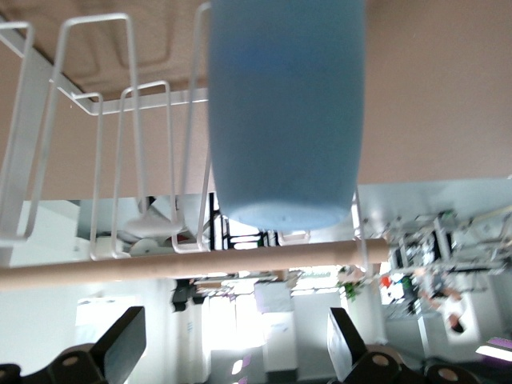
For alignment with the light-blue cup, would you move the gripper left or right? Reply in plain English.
To line up with the light-blue cup, the gripper must shift right.
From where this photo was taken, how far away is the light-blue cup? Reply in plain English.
The z-distance from the camera to the light-blue cup is 0.129 m.
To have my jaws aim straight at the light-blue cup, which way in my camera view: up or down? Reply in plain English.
To point straight at the light-blue cup, the robot's hand shifts in its camera picture up.
